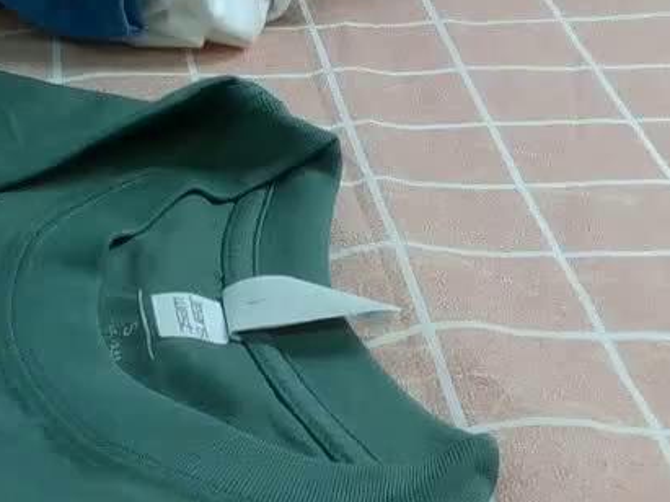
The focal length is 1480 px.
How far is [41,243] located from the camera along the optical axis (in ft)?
1.281

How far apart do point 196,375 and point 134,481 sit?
0.039 m

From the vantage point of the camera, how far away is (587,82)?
20.60 inches

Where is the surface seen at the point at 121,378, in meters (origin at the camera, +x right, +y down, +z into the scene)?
(-0.051, 0.031, 0.350)

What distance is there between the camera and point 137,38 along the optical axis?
1.660 ft

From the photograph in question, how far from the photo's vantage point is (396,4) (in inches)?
22.38

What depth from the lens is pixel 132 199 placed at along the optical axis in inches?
16.29

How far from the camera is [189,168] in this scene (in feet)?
1.414

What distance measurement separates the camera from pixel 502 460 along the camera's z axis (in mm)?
357

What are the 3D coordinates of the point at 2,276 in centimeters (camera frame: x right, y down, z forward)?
(-8.6, 0.7, 37.8)

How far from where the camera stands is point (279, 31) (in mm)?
542

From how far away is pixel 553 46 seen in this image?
547 mm

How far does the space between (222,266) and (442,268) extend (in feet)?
0.214

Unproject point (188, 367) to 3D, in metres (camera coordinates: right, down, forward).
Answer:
(-0.035, 0.028, 0.356)
